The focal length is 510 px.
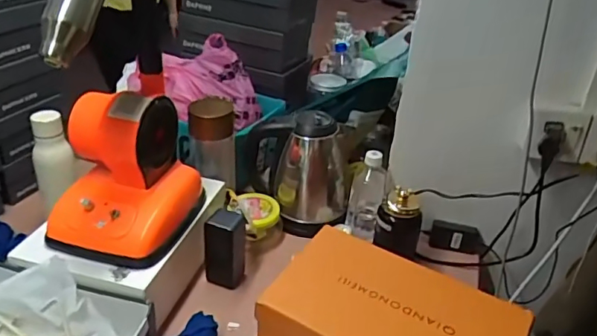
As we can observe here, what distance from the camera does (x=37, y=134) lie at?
869mm

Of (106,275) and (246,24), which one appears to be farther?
(246,24)

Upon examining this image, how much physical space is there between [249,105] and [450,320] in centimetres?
64.7

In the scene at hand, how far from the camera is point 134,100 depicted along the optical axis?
721mm

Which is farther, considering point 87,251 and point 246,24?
point 246,24

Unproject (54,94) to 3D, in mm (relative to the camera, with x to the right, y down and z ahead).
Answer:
(-498, -151, 1048)

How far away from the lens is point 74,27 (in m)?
0.57

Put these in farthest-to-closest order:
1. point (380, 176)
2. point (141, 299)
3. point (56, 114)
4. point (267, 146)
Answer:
1. point (267, 146)
2. point (380, 176)
3. point (56, 114)
4. point (141, 299)

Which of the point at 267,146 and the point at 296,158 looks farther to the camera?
the point at 267,146

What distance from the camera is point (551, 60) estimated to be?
2.490 ft

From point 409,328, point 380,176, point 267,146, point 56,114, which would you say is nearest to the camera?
point 409,328

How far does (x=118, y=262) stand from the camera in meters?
0.74

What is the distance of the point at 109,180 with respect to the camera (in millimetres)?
786

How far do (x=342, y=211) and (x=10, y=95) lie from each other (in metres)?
0.66

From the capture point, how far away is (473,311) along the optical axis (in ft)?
1.96

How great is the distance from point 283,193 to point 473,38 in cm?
64.3

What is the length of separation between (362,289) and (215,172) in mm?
479

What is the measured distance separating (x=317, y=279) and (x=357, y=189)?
0.37 meters

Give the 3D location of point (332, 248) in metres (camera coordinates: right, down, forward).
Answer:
(0.045, 0.107, 0.679)

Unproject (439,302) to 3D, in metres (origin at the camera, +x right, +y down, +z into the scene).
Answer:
(0.168, 0.161, 0.609)

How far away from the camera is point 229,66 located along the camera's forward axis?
1.10 metres

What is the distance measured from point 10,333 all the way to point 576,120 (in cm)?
91.0

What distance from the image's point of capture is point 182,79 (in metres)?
1.08
